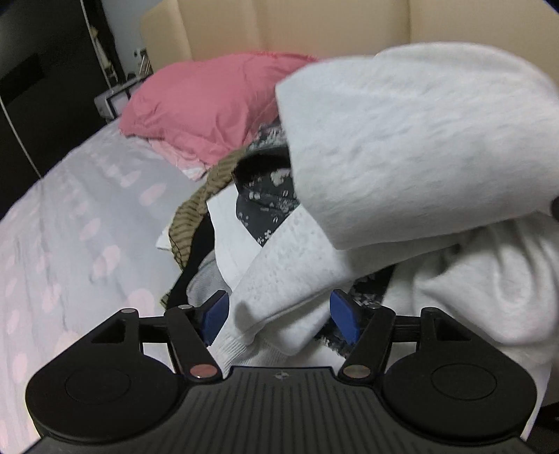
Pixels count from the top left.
What's nearer the camera in this picture, pixel x=408, y=29 or pixel x=184, y=366? Tell me briefly.
Pixel x=184, y=366 is the nearer one.

What's nearer the camera in this picture, pixel x=218, y=351 or pixel x=149, y=280? Tell me briefly.
Pixel x=218, y=351 is the nearer one.

What's nearer the camera in this picture, pixel x=350, y=313 or pixel x=382, y=332? Tell me briefly.
Pixel x=382, y=332 is the nearer one.

